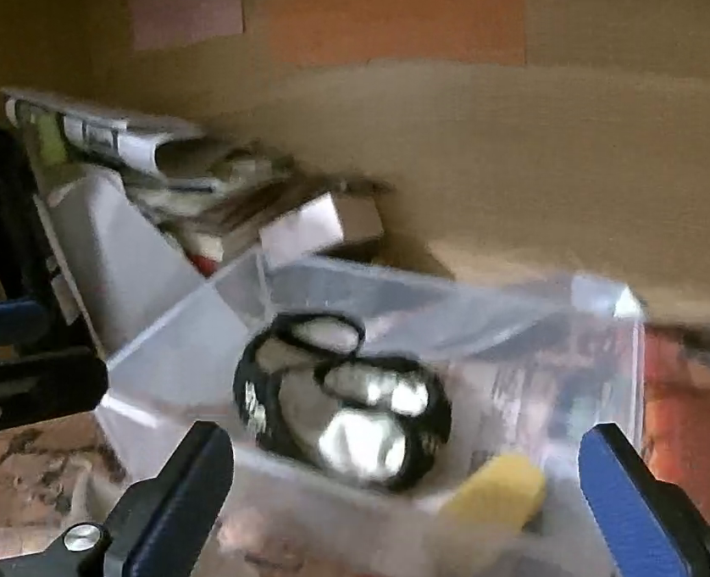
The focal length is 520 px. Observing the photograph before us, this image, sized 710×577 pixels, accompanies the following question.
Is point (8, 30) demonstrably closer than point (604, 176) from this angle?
No

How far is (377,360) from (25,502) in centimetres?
24.7

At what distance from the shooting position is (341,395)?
0.941 ft

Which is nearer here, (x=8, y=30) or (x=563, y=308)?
(x=563, y=308)

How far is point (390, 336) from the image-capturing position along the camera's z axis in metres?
0.36

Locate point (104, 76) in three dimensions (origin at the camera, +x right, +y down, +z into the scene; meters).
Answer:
(-0.288, -0.238, 0.509)

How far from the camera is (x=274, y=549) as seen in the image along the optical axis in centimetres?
23.6

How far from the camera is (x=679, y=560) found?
0.06 metres

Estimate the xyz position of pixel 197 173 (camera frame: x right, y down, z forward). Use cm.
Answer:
(-12.6, -9.1, 39.7)

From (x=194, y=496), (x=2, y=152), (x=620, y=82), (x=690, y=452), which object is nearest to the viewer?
(x=194, y=496)

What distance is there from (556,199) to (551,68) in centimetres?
9.7

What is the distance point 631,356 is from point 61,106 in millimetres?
449

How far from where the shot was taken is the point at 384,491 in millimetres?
254

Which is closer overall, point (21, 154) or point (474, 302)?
point (474, 302)

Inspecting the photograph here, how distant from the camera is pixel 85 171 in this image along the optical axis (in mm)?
374

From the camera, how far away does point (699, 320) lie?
0.33m

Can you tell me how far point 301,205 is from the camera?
1.259 ft

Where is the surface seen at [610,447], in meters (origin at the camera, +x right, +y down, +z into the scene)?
(0.052, 0.033, 0.095)

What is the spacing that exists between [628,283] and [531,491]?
210mm

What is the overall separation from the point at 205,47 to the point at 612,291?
16.16 inches

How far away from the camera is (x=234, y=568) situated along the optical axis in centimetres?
19.8

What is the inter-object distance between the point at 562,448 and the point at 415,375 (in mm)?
98

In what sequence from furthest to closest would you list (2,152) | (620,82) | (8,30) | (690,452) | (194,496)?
(8,30), (2,152), (620,82), (690,452), (194,496)
